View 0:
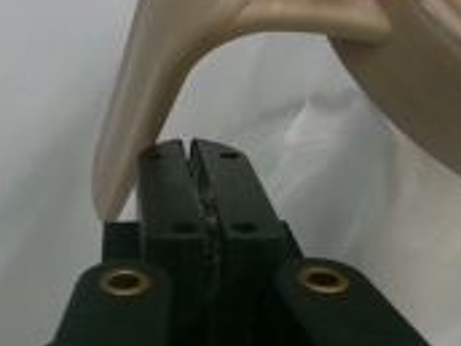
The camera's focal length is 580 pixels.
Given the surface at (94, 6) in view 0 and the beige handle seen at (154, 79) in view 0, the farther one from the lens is the surface at (94, 6) in view 0.
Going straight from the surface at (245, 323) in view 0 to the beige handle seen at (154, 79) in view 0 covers 4 cm.
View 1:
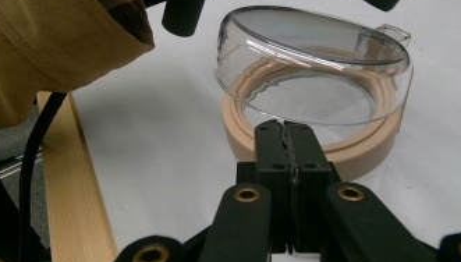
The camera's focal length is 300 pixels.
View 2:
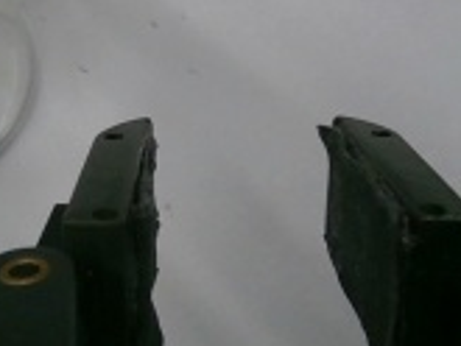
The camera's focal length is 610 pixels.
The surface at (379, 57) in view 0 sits 10 cm from the camera.
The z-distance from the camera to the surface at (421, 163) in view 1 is 20 cm.
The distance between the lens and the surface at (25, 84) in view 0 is 16 cm.
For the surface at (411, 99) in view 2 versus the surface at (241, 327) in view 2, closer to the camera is the surface at (241, 327) in view 2.
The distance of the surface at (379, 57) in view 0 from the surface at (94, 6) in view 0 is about 11 cm.
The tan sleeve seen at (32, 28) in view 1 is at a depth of 20 cm.
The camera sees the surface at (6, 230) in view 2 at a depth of 17 cm.
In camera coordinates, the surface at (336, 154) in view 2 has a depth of 9 cm.
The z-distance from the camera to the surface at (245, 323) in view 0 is 8 cm.
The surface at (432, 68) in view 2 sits 19 cm from the camera.
